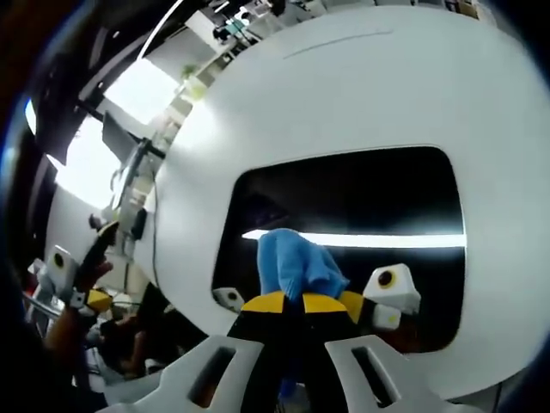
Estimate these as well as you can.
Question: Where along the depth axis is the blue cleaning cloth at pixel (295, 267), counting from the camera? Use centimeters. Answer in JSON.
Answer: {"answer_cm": 11}

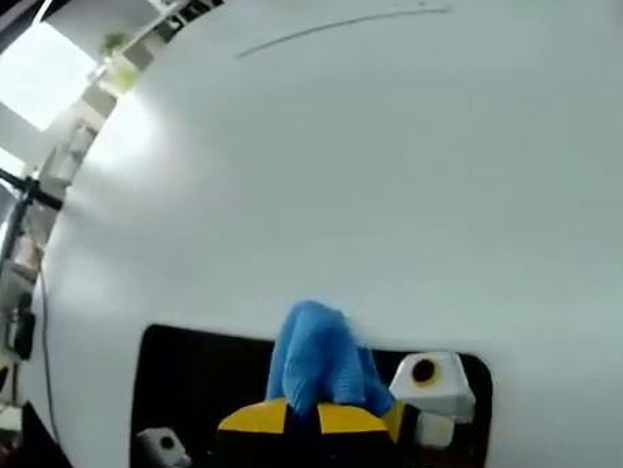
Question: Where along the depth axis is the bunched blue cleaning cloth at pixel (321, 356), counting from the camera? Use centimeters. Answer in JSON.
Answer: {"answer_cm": 10}

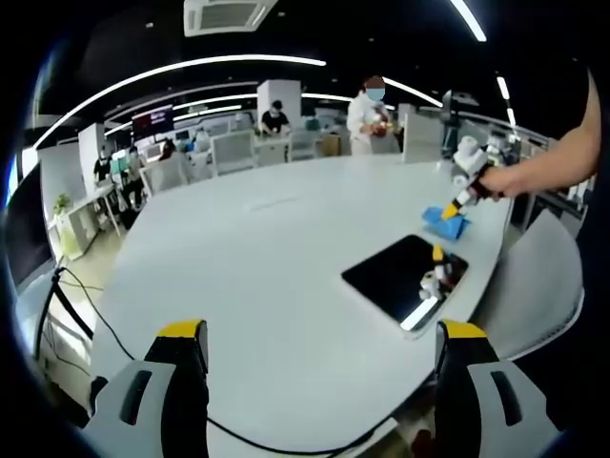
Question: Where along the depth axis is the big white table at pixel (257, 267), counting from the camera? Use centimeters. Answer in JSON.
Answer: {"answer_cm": 36}

